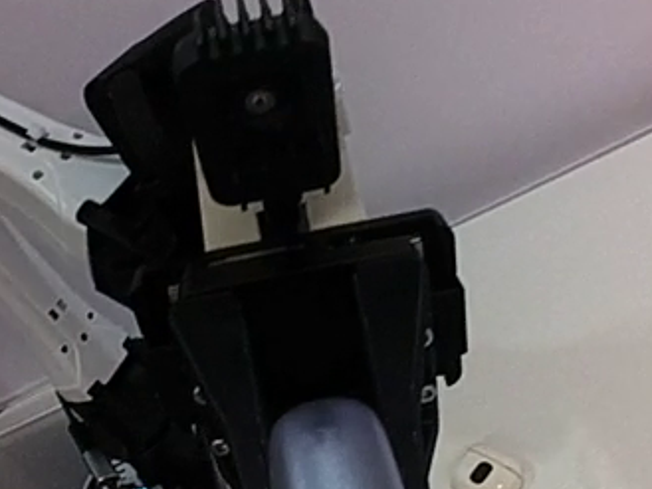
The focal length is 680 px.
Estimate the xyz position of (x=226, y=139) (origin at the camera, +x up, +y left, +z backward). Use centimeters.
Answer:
(2.5, 2.4, -16.1)

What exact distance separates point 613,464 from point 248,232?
1.278ft

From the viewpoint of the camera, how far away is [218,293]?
0.185 metres

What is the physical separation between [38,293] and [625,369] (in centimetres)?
47.2

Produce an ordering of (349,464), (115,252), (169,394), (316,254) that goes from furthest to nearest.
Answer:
(169,394) > (115,252) > (316,254) > (349,464)

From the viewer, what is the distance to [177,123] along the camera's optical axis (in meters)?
0.262

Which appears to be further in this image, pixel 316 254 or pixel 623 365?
pixel 623 365

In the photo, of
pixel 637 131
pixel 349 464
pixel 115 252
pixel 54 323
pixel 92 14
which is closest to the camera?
pixel 349 464

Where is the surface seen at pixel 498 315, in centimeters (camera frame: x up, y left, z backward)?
(-6.7, -16.3, -62.6)

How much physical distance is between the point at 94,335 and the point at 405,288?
1.213 ft

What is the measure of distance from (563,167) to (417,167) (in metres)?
0.214

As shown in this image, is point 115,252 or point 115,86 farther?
point 115,252

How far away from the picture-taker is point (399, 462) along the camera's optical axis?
0.153m

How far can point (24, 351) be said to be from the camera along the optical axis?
0.734 m

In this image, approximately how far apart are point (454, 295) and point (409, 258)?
3.3cm

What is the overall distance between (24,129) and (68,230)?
71 millimetres

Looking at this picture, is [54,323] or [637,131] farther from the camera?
[637,131]

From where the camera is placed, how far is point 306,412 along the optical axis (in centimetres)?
14.8

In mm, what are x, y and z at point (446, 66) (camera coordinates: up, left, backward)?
(196, -132, -717)

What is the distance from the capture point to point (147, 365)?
51.0 cm

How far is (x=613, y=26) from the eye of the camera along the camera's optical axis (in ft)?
2.474

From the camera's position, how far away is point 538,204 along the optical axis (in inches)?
28.89

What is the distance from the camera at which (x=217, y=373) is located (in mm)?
170
